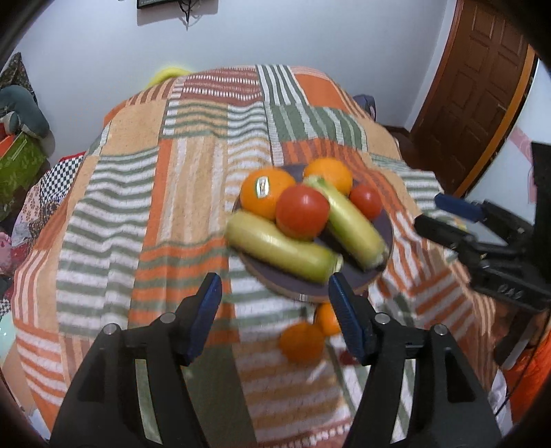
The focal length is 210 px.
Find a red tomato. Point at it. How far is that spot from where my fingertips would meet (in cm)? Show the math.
Where the fingertips would meet: at (275, 277), depth ≈ 13.1 cm
Red tomato: at (301, 207), depth ≈ 17.1 cm
Ahead = object depth − fingertip depth = 17.1 − 13.1 = 4.0 cm
Right of the fingertips ≈ 2.1 cm
Down from the fingertips ≈ -4.7 cm
Distance = √(ahead² + right² + down²) = √(4.0² + 2.1² + (-4.7)²) = 6.5 cm
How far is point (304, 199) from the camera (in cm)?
17.2
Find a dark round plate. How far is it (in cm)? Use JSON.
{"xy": [278, 280], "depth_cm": 19.6}
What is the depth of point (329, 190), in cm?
21.1
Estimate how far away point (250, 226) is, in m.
0.194
